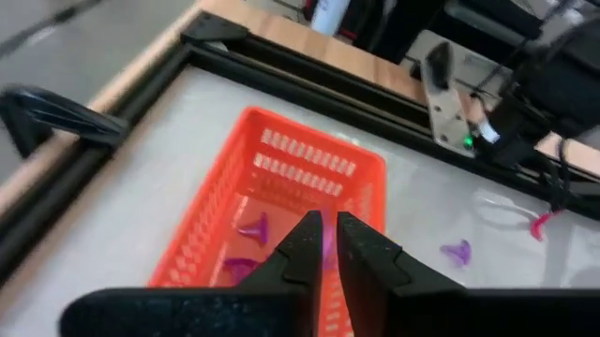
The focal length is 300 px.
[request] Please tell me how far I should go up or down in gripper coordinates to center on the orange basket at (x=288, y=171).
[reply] down by 1.2in
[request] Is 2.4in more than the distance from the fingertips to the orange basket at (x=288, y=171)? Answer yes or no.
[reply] no
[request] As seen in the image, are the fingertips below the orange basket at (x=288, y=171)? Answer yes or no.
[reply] yes
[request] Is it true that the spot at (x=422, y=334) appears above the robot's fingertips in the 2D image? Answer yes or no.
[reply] no
